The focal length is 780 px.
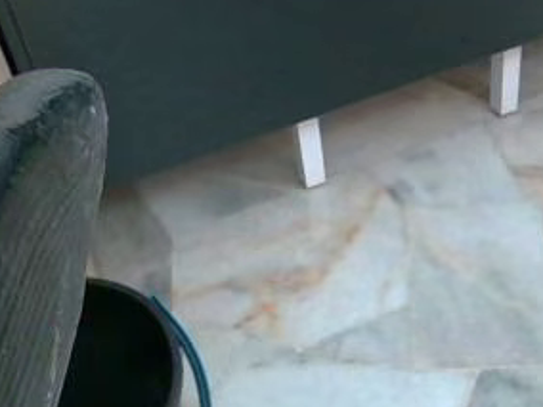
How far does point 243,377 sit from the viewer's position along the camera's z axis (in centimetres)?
103.0

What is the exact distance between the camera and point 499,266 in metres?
1.11

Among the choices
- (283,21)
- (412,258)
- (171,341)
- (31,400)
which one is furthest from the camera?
(412,258)

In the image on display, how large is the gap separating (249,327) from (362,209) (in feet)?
0.90

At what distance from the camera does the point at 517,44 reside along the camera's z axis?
113.3 centimetres

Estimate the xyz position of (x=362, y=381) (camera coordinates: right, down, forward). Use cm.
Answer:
(11.6, 22.5, 100.6)

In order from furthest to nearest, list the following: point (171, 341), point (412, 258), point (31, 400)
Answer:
1. point (412, 258)
2. point (171, 341)
3. point (31, 400)

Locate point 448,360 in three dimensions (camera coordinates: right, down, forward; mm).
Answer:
(229, 201, 1015)

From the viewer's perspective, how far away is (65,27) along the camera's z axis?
88.5 cm

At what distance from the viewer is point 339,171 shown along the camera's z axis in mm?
1294

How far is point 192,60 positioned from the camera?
0.96 m

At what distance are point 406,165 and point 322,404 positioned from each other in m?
0.46

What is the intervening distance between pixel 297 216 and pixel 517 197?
0.35 metres

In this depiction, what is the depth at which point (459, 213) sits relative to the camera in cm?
119.7

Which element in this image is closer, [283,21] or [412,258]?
[283,21]

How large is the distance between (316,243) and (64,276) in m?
1.11

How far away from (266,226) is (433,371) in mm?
354

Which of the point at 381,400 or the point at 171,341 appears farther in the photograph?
the point at 381,400

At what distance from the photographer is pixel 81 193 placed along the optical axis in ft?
0.28

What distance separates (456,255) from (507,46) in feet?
1.04

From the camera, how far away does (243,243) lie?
119.9 cm

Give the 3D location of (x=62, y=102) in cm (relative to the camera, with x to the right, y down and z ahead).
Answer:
(-2.2, -1.1, 8.0)

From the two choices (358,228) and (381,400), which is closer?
(381,400)
